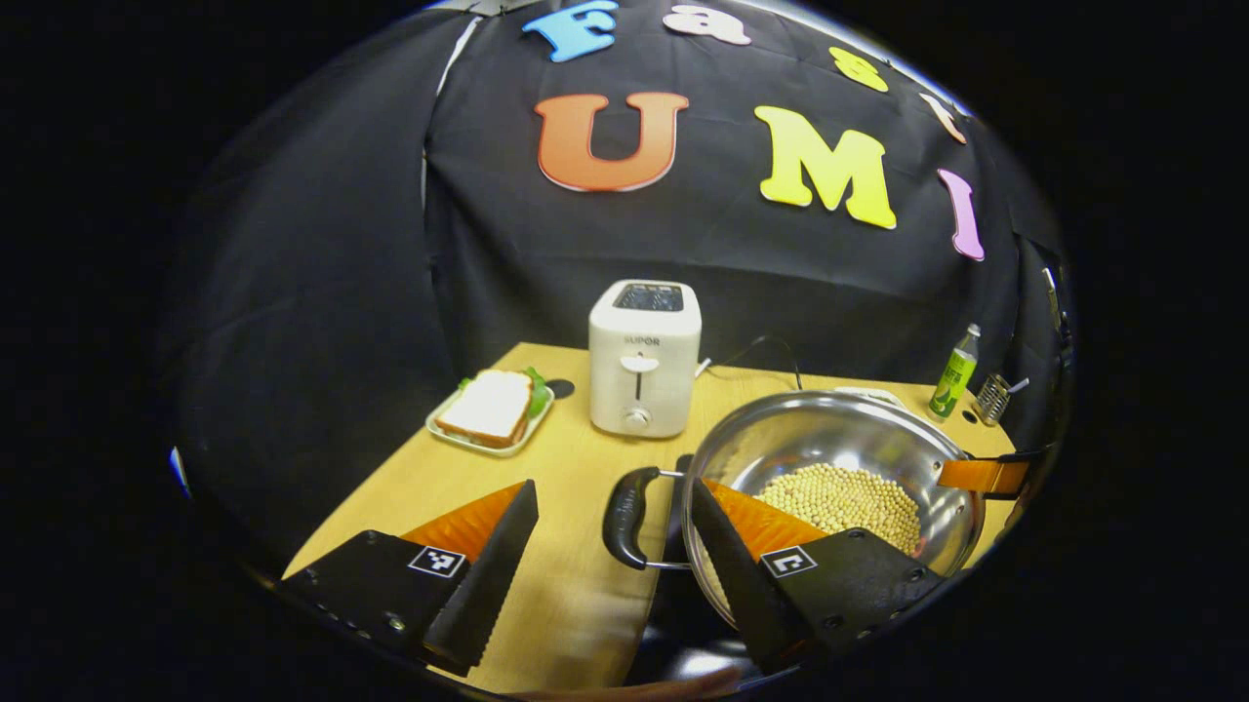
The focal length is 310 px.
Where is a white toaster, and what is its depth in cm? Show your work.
Position in the image: (644, 315)
Opposite edges: (590, 358), (697, 358)
Size in pixels = 697 - 590 = 107 px
Actual size ~ 9.7 cm
Distance from the camera = focal length * actual size / size in pixels = 310 * 9.7 / 107 = 28.1 cm
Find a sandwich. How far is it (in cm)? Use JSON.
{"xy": [483, 417], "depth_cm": 28.4}
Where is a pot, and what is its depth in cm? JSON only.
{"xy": [804, 427], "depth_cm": 23.3}
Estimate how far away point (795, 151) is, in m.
0.402
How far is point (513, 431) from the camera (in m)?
0.278
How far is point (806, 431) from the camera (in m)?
0.233
